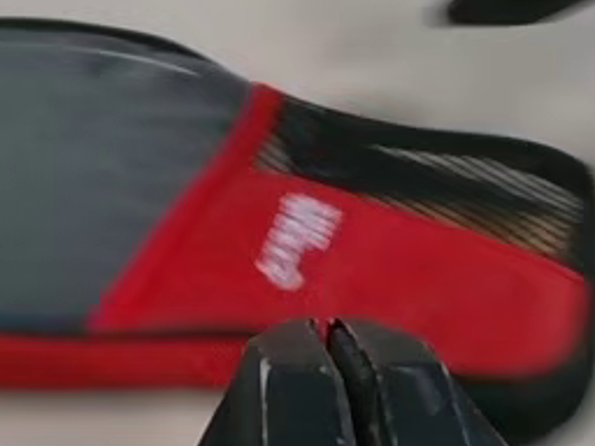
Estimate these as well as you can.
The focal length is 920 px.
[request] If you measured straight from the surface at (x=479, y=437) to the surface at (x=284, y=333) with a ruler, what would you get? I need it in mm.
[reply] Just about 22 mm.
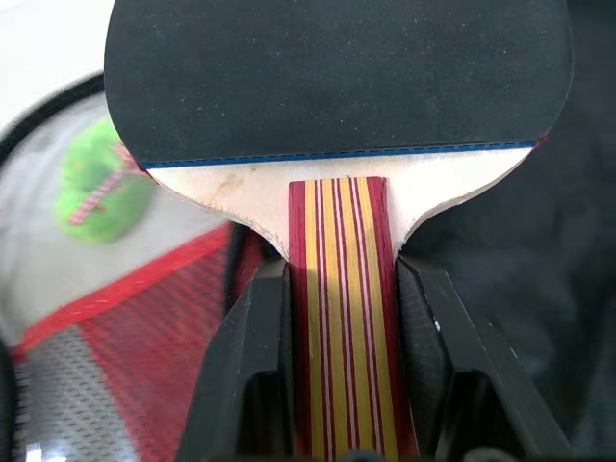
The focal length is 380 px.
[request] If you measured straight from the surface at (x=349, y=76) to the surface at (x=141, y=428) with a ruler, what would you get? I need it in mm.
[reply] Just about 151 mm.
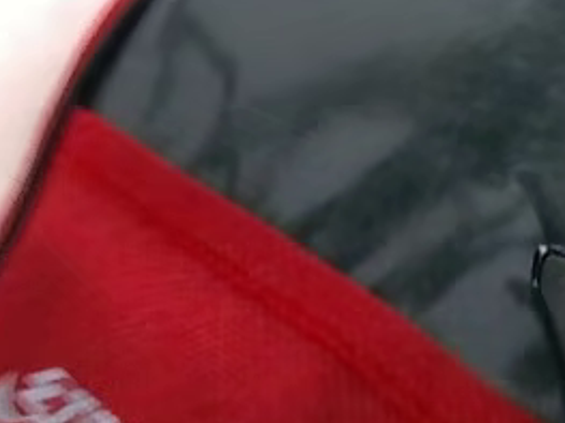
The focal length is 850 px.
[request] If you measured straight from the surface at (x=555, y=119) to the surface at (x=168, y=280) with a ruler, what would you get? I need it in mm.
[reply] Just about 58 mm.
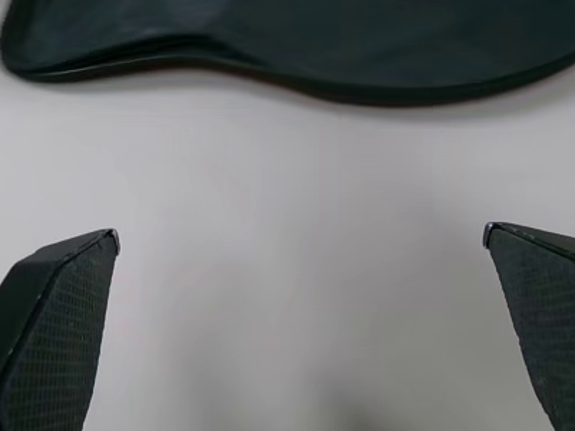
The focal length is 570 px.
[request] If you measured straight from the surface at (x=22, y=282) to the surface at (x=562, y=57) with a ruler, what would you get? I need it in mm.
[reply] Just about 211 mm.
